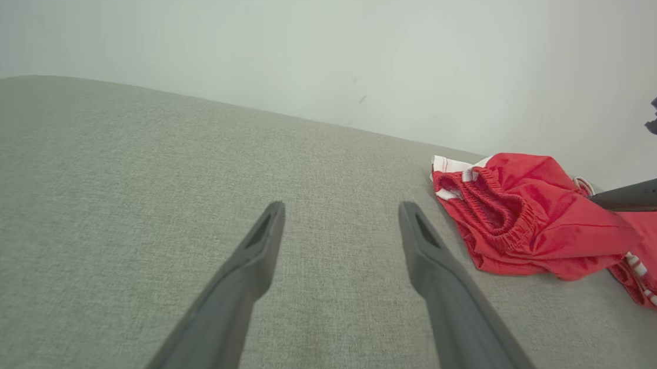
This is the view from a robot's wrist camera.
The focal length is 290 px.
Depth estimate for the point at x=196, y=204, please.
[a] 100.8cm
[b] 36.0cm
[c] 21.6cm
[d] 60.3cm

c

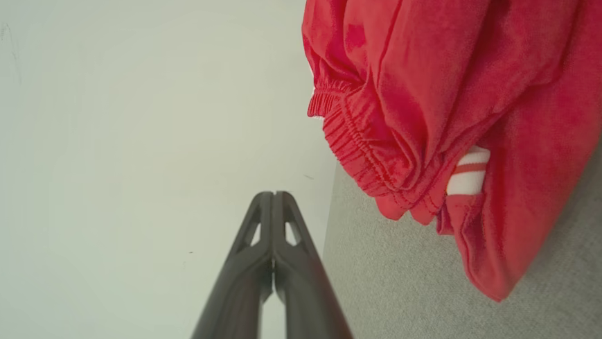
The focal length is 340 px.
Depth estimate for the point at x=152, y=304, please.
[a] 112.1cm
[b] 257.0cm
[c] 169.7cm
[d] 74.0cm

d

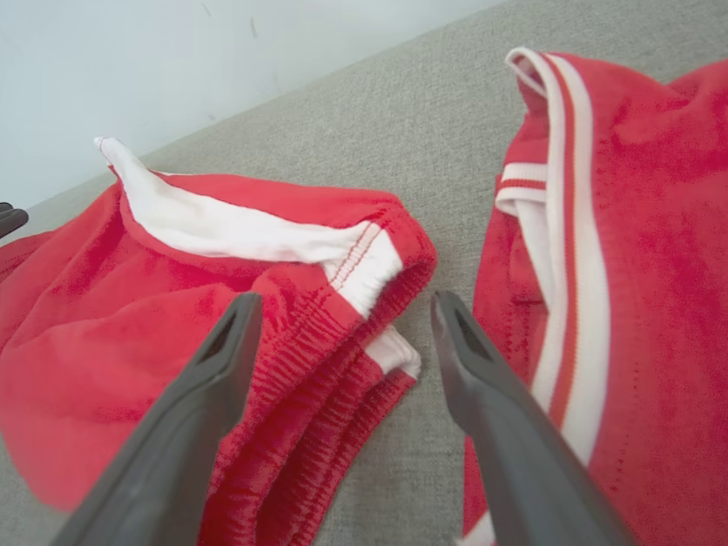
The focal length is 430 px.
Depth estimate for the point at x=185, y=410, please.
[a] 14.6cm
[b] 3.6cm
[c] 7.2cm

c

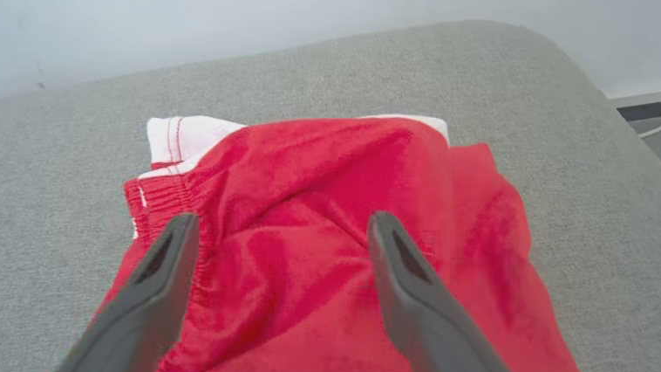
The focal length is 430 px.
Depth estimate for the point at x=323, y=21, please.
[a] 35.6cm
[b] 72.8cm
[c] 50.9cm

c

